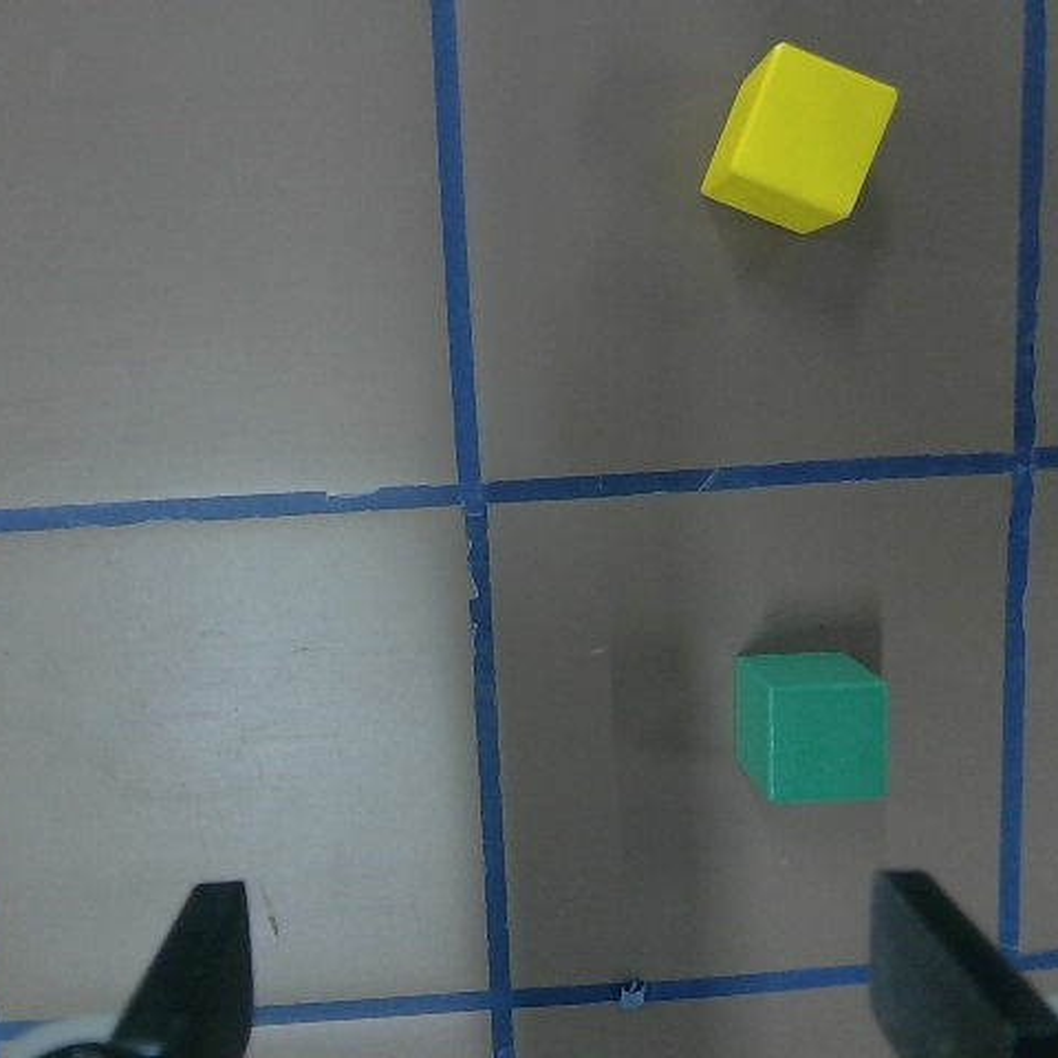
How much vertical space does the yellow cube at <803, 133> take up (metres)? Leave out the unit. 0.048
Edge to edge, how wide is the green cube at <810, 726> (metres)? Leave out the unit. 0.062
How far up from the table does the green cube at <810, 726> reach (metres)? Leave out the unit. 0.052
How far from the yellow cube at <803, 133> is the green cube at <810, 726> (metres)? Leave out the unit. 0.229
